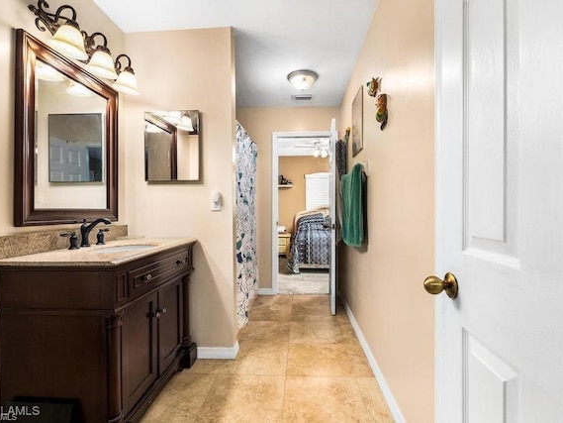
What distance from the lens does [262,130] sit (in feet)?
12.1

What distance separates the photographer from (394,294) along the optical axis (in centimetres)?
153

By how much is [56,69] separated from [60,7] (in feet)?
0.99

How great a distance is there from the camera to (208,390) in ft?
5.72

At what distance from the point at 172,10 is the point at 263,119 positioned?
72.7 inches

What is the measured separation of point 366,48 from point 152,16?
1.56m

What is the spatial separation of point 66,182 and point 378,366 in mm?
2180

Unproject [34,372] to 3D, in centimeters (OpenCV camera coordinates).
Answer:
(-110, 72, 129)

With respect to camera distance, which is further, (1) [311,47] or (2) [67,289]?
(1) [311,47]

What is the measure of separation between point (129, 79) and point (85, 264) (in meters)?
1.29

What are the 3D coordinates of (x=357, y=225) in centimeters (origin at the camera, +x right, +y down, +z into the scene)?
(59, 11, 216)

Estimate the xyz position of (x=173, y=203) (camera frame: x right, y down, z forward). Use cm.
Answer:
(-81, -6, 215)

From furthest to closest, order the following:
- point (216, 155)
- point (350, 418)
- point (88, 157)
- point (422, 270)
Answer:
point (216, 155) > point (88, 157) > point (350, 418) > point (422, 270)

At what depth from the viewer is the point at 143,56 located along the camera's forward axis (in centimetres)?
216

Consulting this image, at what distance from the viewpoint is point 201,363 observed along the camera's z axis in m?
2.06

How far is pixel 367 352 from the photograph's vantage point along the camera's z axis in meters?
2.07

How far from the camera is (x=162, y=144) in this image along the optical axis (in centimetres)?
215

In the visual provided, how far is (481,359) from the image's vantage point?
577mm

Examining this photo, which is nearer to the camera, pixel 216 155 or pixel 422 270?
pixel 422 270

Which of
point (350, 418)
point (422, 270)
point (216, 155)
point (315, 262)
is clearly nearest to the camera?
point (422, 270)

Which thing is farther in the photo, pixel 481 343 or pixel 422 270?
pixel 422 270

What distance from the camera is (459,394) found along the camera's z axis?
0.65 metres

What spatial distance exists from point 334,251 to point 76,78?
2.41 m
